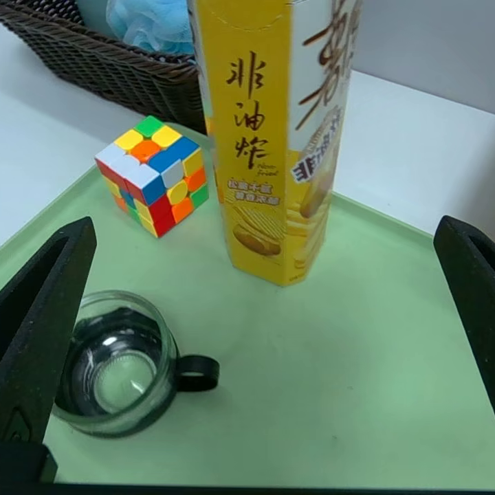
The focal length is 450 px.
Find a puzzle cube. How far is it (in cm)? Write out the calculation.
Position in the image: (149, 163)
Edge pixels: (124, 132), (188, 214)
Size in the image = sqrt((188 - 124)^2 + (214 - 132)^2) = 104 px
True size ≈ 7.6 cm
Distance = focal length * true size / size in the image = 450 * 7.6 / 104 = 32.9 cm
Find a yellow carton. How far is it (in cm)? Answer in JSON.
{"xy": [274, 43], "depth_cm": 16.0}
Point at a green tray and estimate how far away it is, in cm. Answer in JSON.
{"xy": [348, 406], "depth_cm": 25.9}
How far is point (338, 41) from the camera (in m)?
0.171
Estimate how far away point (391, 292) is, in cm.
29.8
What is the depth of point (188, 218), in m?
0.352
